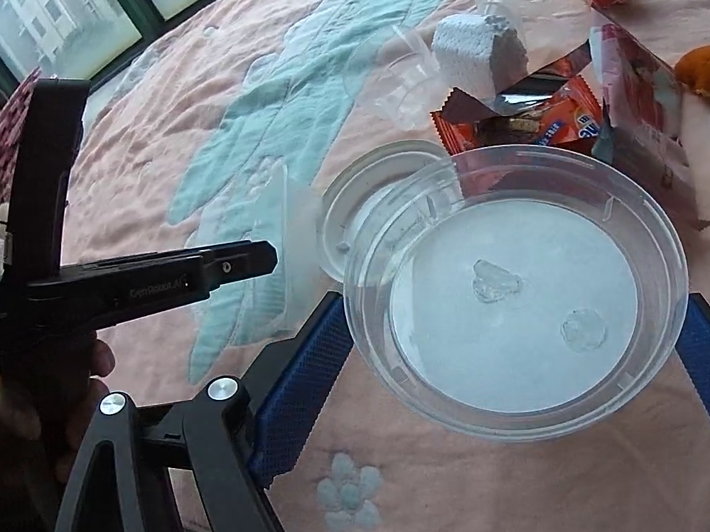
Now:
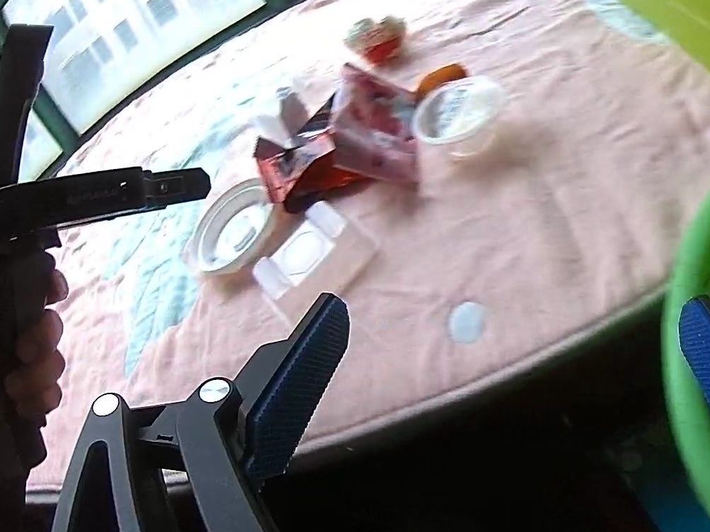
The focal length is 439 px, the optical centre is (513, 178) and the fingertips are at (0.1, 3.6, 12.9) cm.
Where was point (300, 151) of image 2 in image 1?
[518, 124]
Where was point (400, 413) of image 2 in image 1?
out of view
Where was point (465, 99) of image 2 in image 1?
out of view
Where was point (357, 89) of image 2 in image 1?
[620, 51]
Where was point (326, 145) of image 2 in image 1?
[573, 129]
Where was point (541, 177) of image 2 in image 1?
out of view
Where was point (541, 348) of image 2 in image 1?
out of view
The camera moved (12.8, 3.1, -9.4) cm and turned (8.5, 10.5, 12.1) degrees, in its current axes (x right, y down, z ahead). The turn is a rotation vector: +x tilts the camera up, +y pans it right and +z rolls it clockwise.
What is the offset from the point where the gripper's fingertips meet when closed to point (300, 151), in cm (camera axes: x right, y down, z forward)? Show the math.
Match in image 1: (518, 124)
Lens distortion: too large to triangulate
Depth ≈ 31.6 cm
Right of the camera ≈ -16.7 cm
Down from the camera ≈ -2.1 cm
From the fingertips = (right, down, depth) - fingertips = (-16.7, -2.1, 31.6) - (0.1, 3.6, 12.9) = (-16.8, -5.7, 18.7) cm
Is that point where the fingertips would close? no
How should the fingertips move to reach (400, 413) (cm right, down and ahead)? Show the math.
Match in image 1: out of view, so can't triangulate
Depth ≈ 20.0 cm
Right of the camera ≈ -5.9 cm
Down from the camera ≈ 12.2 cm
From the fingertips = (right, down, depth) - fingertips = (-5.9, 12.2, 20.0) - (0.1, 3.6, 12.9) = (-6.0, 8.6, 7.1) cm
Is that point where the fingertips would close? no
